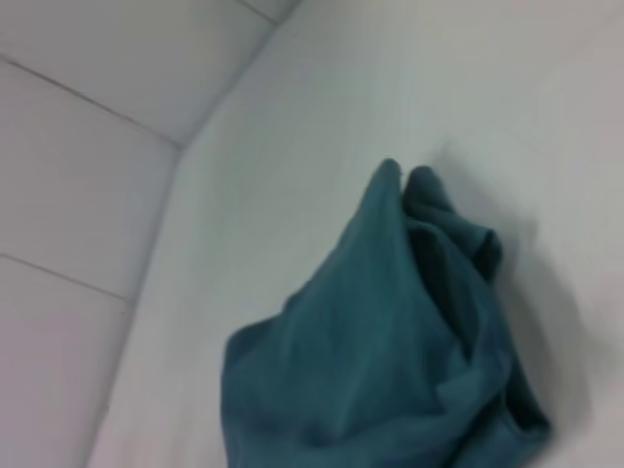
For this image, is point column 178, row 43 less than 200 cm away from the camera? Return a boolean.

true

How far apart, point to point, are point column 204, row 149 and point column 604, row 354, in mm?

approximately 975 mm

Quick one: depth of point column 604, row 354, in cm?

approximately 26.5 cm

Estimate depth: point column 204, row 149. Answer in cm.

approximately 114.9 cm

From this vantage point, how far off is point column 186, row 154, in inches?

approximately 50.1 in

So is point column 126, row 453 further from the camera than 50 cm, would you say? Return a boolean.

true

